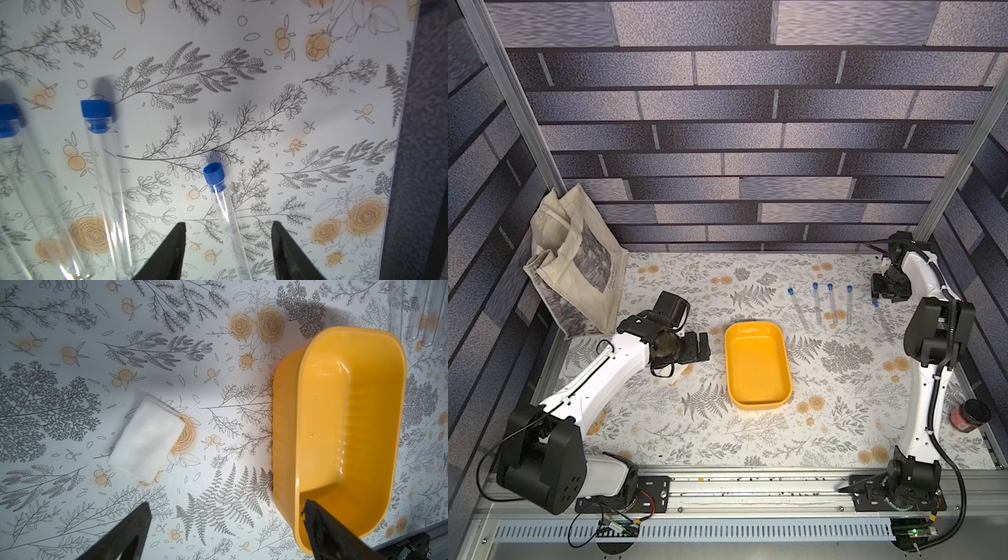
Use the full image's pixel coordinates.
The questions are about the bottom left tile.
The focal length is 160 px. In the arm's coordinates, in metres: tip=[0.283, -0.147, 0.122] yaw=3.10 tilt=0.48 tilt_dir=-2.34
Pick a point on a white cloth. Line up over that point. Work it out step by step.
White cloth: at (145, 442)
Where the gripper would land: (197, 452)
Error right in the image: about -0.056 m
Error up in the image: about 0.020 m
Image right, in the arm's axes = (cos(yaw), sin(yaw)) = (cos(3.10), sin(3.10)) = (-0.999, 0.042)
Image up, in the arm's axes = (-sin(yaw), cos(yaw)) = (-0.042, -0.999)
Move = error right * image right + error up * image up = -0.056 * (-0.999, 0.042) + 0.020 * (-0.042, -0.999) = (0.055, -0.022) m
New position = tip + move = (0.283, -0.147) + (0.055, -0.022) = (0.338, -0.169) m
Distance to move = sqrt(0.055^2 + (-0.022)^2) = 0.059 m
Lined up to begin with (within 0.02 m)? 0.059 >= 0.02, so no
